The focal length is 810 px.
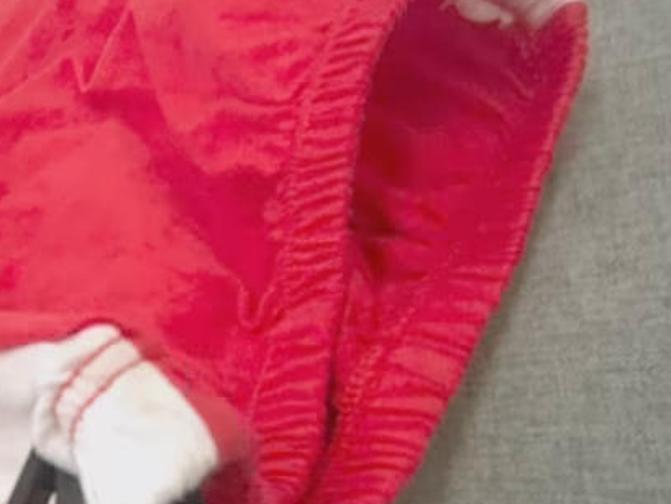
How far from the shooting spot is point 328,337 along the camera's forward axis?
162mm

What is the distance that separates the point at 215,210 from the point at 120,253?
29 millimetres

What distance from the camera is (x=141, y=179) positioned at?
22.2 cm

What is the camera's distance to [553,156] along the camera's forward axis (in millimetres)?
205

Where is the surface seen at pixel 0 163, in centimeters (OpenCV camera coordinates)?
(-10.9, -3.2, 25.8)

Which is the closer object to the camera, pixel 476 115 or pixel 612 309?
pixel 612 309

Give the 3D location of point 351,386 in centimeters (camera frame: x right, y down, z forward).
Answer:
(0.4, 2.7, 16.6)

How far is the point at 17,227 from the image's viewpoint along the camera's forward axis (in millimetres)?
235

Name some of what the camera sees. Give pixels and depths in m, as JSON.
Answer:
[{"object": "elastic waistband", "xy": [330, 194], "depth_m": 0.173}]

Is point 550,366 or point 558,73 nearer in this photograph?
point 550,366

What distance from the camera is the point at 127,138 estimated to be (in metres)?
0.24

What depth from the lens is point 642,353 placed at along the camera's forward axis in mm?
164

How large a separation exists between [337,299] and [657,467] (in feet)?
0.21

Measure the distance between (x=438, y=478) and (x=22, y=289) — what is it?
125mm

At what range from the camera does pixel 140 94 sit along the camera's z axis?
23.8 centimetres

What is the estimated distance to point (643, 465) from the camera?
0.15 m
